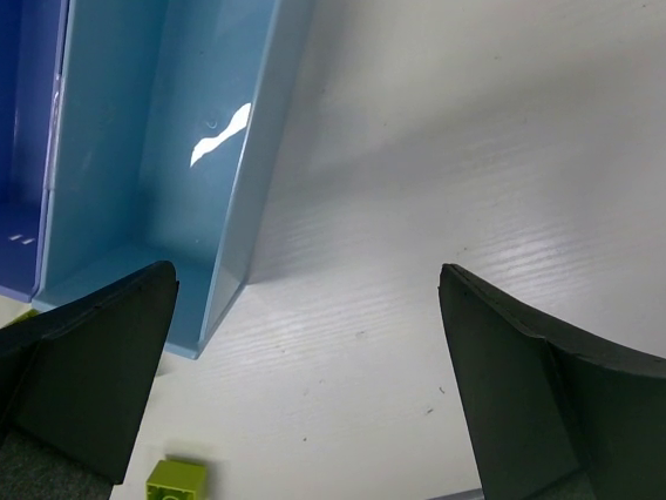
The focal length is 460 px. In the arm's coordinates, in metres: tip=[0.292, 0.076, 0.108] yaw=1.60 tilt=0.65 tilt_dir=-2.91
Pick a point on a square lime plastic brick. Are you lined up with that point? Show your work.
Square lime plastic brick: at (176, 479)
Spot straight below the gripper: (341, 210)
Gap right in the image ≈ -0.097 m
Gap up in the image ≈ -0.168 m
Image right, in the arm's axes = (cos(yaw), sin(yaw)) = (cos(1.60), sin(1.60)) = (-0.029, 1.000)
Image up, in the arm's axes = (-sin(yaw), cos(yaw)) = (-1.000, -0.029)
Move = gap right × image right + gap up × image up = -0.097 × (-0.029, 1.000) + (-0.168) × (-1.000, -0.029) = (0.171, -0.092) m
New position = tip + move = (0.292, 0.076) + (0.171, -0.092) = (0.463, -0.016) m
Distance to move = √(0.171² + (-0.092)²) = 0.194 m
Lined up (within 0.02 m)? 0.194 ≥ 0.02, so no
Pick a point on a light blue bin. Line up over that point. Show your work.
Light blue bin: at (189, 27)
Spot straight below the gripper: (341, 210)
Gap right in the image ≈ -0.075 m
Gap up in the image ≈ 0.090 m
Image right, in the arm's axes = (cos(yaw), sin(yaw)) = (cos(1.60), sin(1.60)) = (-0.029, 1.000)
Image up, in the arm's axes = (-sin(yaw), cos(yaw)) = (-1.000, -0.029)
Move = gap right × image right + gap up × image up = -0.075 × (-0.029, 1.000) + 0.090 × (-1.000, -0.029) = (-0.088, -0.078) m
New position = tip + move = (0.292, 0.076) + (-0.088, -0.078) = (0.204, -0.002) m
Distance to move = √((-0.088)² + (-0.078)²) = 0.118 m
Lined up before the move (within 0.02 m)? 0.118 ≥ 0.02, so no
